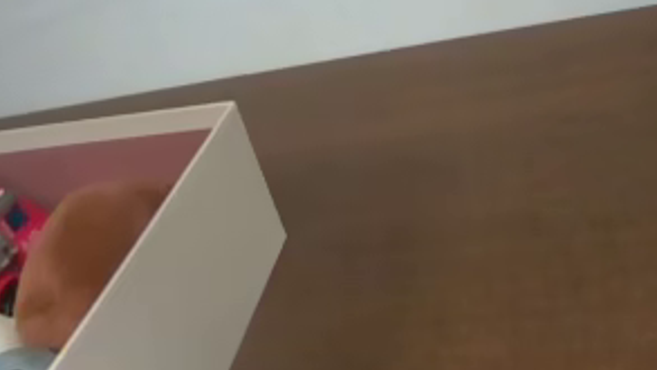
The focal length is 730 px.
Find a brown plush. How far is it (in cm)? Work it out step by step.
Location: (99, 220)
Opposite edges: (21, 334), (124, 182)
Apparent size = √((124 − 21)² + (334 − 182)²) = 184 px
True size ≈ 8.0 cm
Depth = focal length × true size ÷ apparent size = 730 × 8.0 ÷ 184 = 31.7 cm
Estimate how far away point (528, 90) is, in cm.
51.8
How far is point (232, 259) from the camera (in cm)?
36.3
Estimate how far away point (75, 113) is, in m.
0.68
